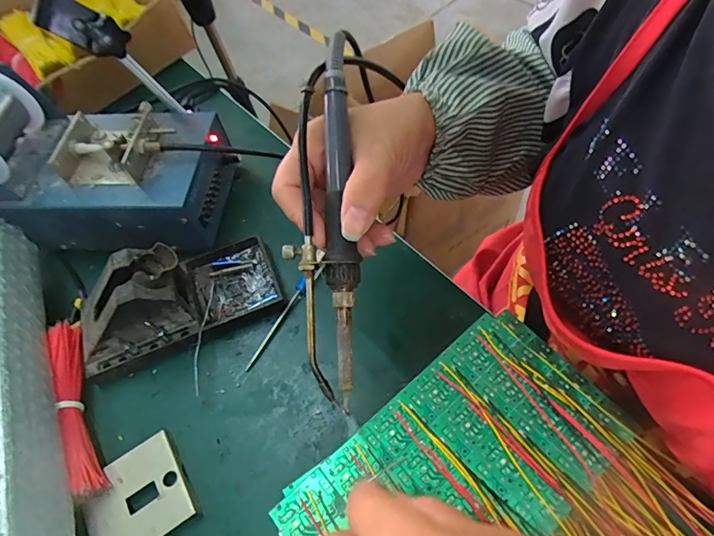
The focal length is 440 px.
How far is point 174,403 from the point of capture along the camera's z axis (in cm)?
33.5

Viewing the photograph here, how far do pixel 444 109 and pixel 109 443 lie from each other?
0.330 m

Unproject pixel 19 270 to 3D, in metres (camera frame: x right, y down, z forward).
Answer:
(-0.267, 0.002, 0.350)

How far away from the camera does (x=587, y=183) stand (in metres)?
0.232

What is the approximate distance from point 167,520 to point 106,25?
373 millimetres

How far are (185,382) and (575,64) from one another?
0.344 meters

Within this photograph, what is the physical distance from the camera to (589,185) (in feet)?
0.757

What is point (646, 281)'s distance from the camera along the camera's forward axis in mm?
217

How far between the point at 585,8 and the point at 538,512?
29.1cm

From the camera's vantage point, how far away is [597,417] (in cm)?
24.8

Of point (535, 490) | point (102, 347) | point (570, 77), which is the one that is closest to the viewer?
point (535, 490)

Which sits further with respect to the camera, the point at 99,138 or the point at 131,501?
the point at 99,138

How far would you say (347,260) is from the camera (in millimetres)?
236

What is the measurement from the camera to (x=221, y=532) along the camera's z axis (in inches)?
11.36

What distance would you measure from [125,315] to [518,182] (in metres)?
0.323

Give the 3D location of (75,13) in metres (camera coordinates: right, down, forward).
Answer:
(-0.224, -0.202, 0.353)

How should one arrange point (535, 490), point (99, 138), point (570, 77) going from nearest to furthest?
point (535, 490)
point (570, 77)
point (99, 138)

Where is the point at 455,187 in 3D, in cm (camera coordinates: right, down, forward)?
(7.4, -6.0, 33.1)

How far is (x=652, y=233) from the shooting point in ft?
0.685

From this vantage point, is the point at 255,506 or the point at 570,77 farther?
the point at 255,506

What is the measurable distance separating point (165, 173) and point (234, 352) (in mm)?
160

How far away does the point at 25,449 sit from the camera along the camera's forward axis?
267mm
